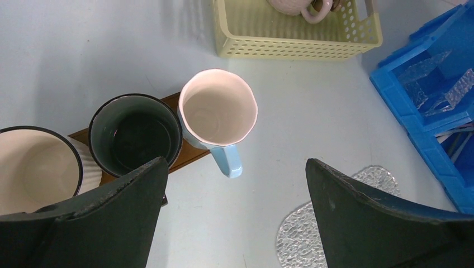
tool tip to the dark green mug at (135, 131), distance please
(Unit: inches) 8.4 in
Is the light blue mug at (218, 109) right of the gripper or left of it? left
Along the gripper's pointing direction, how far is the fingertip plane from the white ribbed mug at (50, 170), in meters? 0.070 m
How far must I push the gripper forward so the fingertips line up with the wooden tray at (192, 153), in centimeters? 12.0 cm
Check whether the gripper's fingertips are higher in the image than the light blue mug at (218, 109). no
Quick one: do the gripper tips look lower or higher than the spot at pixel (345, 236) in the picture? higher
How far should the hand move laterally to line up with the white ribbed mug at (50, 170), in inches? left: 8.9 in
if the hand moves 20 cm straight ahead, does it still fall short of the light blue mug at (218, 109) no
